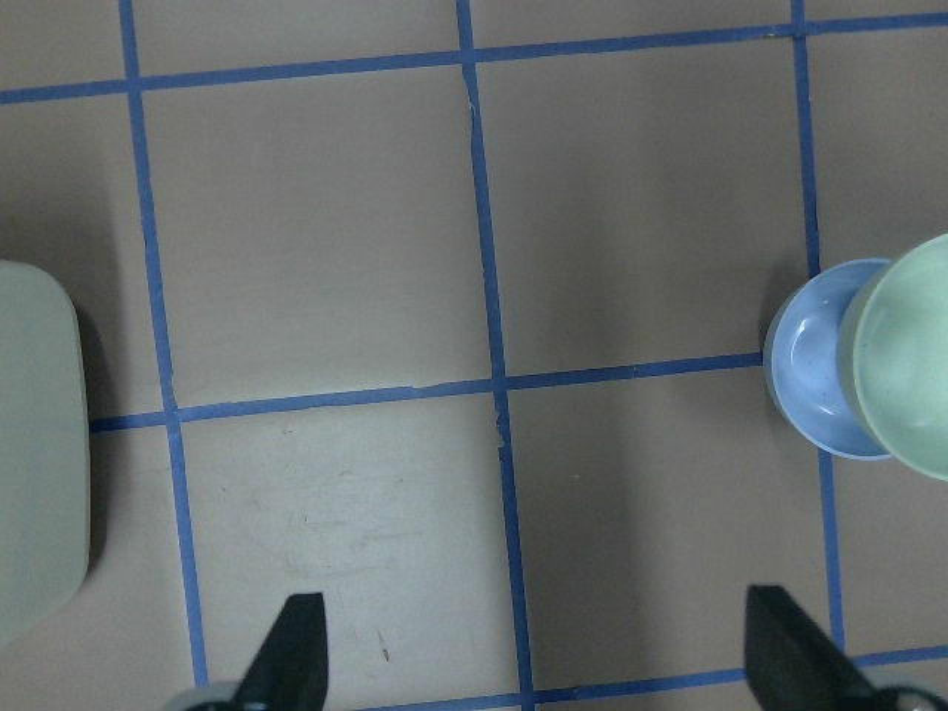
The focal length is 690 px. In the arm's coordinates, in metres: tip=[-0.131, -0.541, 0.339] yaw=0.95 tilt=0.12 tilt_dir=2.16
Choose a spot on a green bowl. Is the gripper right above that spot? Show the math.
Green bowl: pixel (893, 334)
Going straight down, the gripper lands at: (479, 435)
Gap right in the picture ≈ 0.288 m
Gap up in the picture ≈ 0.068 m
Picture right, in the arm's axes = (cos(yaw), sin(yaw)) = (cos(0.95), sin(0.95)) = (0.582, 0.813)
Picture up, in the arm's axes = (-sin(yaw), cos(yaw)) = (-0.813, 0.582)
Move = gap right × picture right + gap up × picture up = 0.288 × (0.582, 0.813) + 0.068 × (-0.813, 0.582) = (0.112, 0.274) m
New position = tip + move = (-0.131, -0.541) + (0.112, 0.274) = (-0.019, -0.267) m
Distance to move = √(0.112² + 0.274²) = 0.296 m
Lined up (within 0.02 m)? 0.296 ≥ 0.02, so no
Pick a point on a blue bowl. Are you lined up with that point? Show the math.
Blue bowl: pixel (802, 371)
Going straight down, the gripper lands at: (479, 435)
Gap right in the picture ≈ 0.234 m
Gap up in the picture ≈ 0.043 m
Picture right, in the arm's axes = (cos(yaw), sin(yaw)) = (cos(0.95), sin(0.95)) = (0.582, 0.813)
Picture up, in the arm's axes = (-sin(yaw), cos(yaw)) = (-0.813, 0.582)
Move = gap right × picture right + gap up × picture up = 0.234 × (0.582, 0.813) + 0.043 × (-0.813, 0.582) = (0.101, 0.215) m
New position = tip + move = (-0.131, -0.541) + (0.101, 0.215) = (-0.030, -0.326) m
Distance to move = √(0.101² + 0.215²) = 0.238 m
Lined up (within 0.02 m)? 0.238 ≥ 0.02, so no
